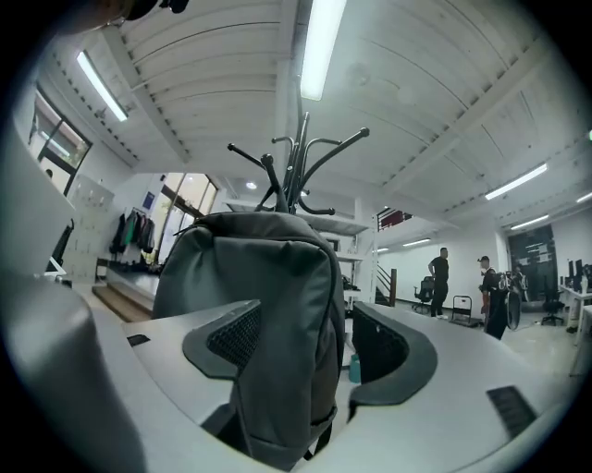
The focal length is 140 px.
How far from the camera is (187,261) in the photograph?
0.180 meters

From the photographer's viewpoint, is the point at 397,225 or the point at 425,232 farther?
the point at 397,225

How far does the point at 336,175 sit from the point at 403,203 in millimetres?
1470

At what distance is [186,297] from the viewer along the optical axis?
0.155 meters

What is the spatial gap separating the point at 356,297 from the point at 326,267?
2102mm

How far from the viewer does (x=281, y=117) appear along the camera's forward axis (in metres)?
1.209

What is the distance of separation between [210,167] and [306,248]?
2958mm

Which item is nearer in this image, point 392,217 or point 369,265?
point 369,265

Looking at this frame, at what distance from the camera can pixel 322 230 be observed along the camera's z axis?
6.937 ft

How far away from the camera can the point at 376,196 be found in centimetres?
237.4

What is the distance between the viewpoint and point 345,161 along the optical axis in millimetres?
1941

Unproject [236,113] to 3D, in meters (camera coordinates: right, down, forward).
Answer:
(-0.808, -1.522, 1.279)

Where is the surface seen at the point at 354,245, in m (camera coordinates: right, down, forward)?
(0.822, 0.126, 2.118)

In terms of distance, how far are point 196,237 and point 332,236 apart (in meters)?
1.586

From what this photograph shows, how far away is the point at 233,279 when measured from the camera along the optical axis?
6.09 inches

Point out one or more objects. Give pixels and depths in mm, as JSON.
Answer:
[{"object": "bag", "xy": [269, 304], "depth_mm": 129}]

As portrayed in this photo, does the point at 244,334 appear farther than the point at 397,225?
No

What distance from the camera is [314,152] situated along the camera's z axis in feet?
6.160
